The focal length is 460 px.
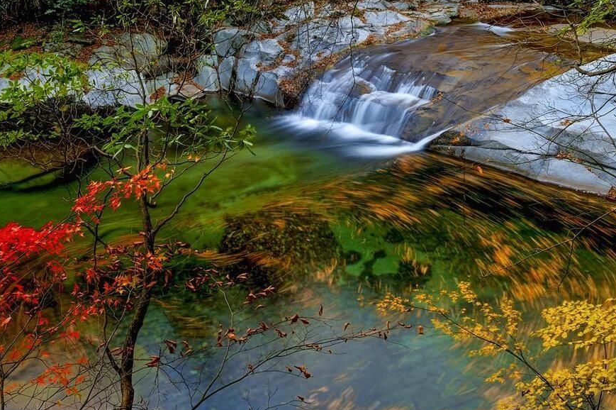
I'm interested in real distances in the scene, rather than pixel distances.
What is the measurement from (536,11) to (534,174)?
5725 millimetres

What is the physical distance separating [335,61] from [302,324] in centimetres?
822

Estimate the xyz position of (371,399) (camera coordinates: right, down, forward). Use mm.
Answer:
(590, 1828, 4473)

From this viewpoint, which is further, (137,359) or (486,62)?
(486,62)

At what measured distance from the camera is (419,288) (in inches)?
223

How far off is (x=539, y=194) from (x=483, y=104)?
87.6 inches

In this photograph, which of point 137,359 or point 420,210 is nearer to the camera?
point 137,359

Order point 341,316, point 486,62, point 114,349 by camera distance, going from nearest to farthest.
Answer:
point 114,349 < point 341,316 < point 486,62

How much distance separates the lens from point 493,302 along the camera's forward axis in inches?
213

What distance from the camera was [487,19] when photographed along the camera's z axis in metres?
12.3

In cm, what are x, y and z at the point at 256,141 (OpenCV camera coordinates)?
(-116, -142, 1027)

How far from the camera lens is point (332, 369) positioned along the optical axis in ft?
15.6

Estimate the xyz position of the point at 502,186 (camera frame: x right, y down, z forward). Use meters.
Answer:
(3.12, -0.30, 7.60)

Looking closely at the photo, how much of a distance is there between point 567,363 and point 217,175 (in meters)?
6.06

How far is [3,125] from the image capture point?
10.3m

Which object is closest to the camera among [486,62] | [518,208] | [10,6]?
[518,208]

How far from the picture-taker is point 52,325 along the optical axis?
16.5ft

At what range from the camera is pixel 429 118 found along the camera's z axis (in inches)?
364

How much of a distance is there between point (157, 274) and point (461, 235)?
4.08 metres

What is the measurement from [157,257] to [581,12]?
9618 millimetres

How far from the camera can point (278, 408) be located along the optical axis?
440 centimetres

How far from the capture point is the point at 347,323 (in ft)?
17.1

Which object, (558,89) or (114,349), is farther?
(558,89)
